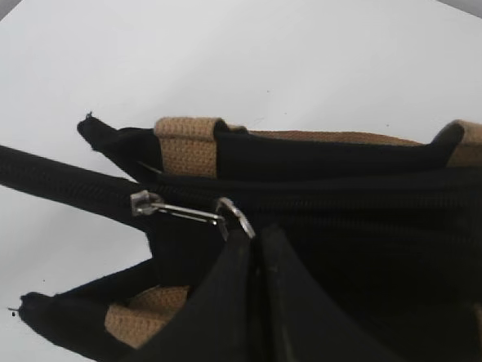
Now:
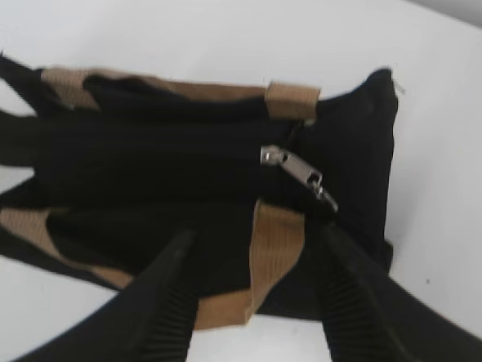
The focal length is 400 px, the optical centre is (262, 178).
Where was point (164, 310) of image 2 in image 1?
on the gripper
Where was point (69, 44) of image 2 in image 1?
[154, 82]
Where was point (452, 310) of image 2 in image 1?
out of view
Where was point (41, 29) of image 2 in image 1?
[128, 65]
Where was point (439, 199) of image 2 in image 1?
out of view
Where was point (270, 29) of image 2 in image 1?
[362, 78]
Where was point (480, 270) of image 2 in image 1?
out of view
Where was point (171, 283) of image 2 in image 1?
on the gripper
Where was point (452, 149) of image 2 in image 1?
out of view
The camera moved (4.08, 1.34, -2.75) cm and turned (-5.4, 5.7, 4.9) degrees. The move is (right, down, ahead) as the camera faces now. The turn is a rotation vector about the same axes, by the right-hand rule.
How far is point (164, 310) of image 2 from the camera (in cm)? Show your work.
Same point in image 1: it moves with the camera, so can't triangulate
Depth by eye ~ 8.2 cm
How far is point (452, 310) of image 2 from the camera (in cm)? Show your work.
Same point in image 1: out of view, so can't triangulate
Depth by eye ~ 29.8 cm
